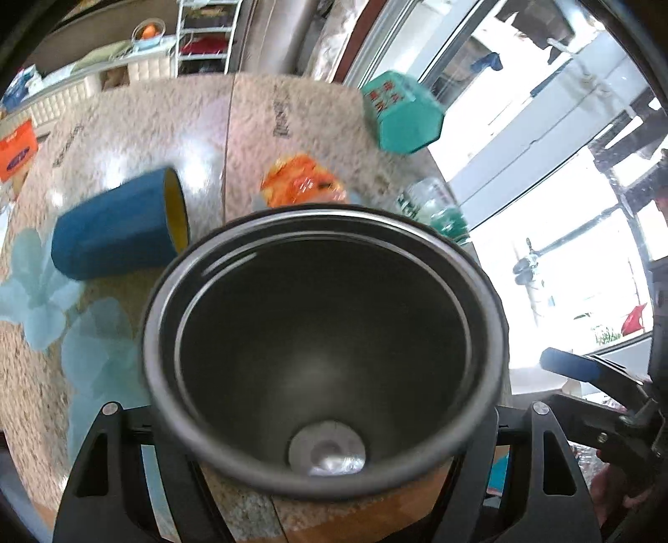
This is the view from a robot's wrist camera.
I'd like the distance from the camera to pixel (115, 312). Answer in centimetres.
15.9cm.

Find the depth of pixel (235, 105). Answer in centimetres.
28.0cm.

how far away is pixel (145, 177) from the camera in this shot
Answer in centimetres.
13.5cm.

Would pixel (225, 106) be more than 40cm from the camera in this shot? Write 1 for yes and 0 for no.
0

